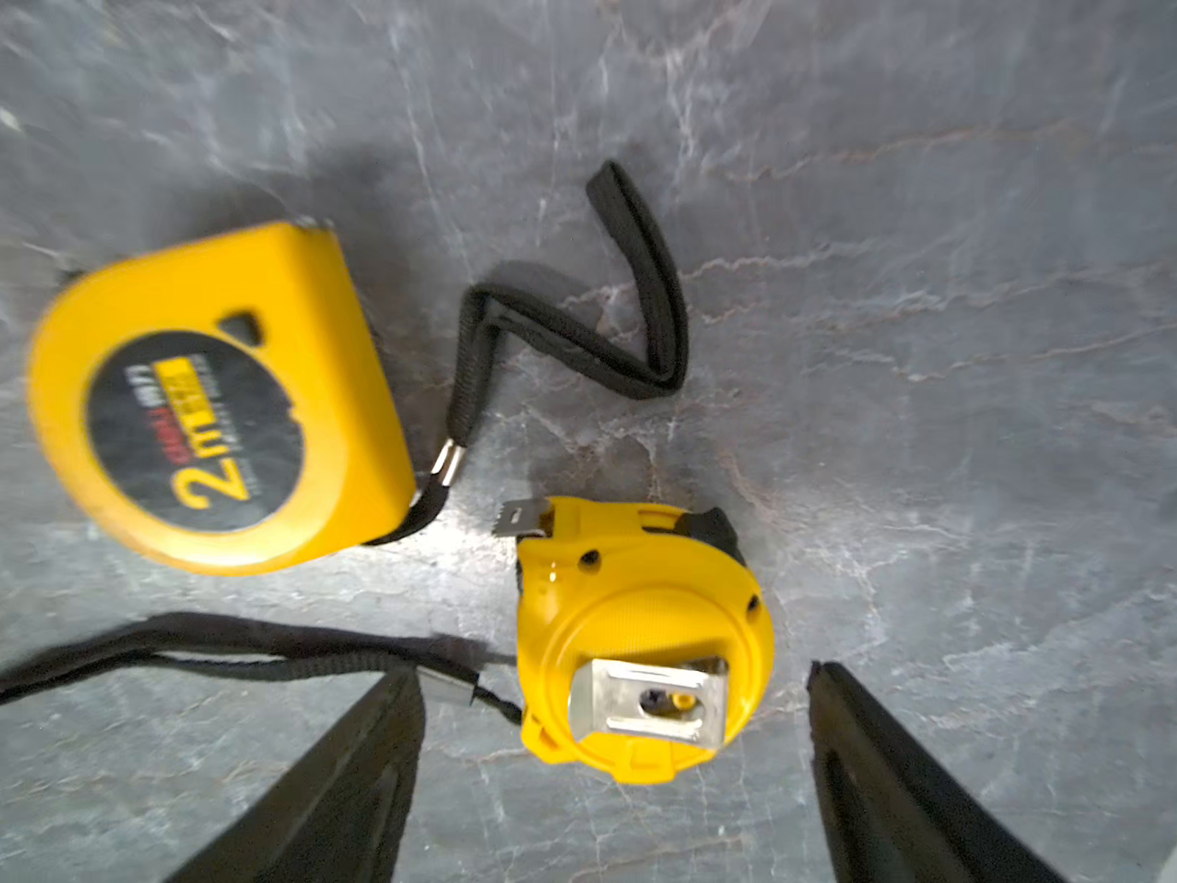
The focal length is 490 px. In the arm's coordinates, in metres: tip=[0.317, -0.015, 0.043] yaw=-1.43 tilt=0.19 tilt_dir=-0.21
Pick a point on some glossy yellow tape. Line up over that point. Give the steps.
Glossy yellow tape: pixel (641, 611)
Going straight down, the gripper lands at: (611, 672)
Offset right in the image: about 0.007 m
Offset up in the image: about 0.013 m
Image right, in the arm's axes = (cos(yaw), sin(yaw)) = (cos(-1.43), sin(-1.43)) = (0.140, -0.990)
Image up, in the arm's axes = (-sin(yaw), cos(yaw)) = (0.990, 0.140)
Move = offset right * image right + offset up * image up = 0.007 * (0.140, -0.990) + 0.013 * (0.990, 0.140) = (0.014, -0.005) m
New position = tip + move = (0.317, -0.015) + (0.014, -0.005) = (0.331, -0.020) m
Distance to move = sqrt(0.014^2 + (-0.005)^2) = 0.015 m
Lined up already (within 0.02 m)? 0.015 < 0.02, so yes
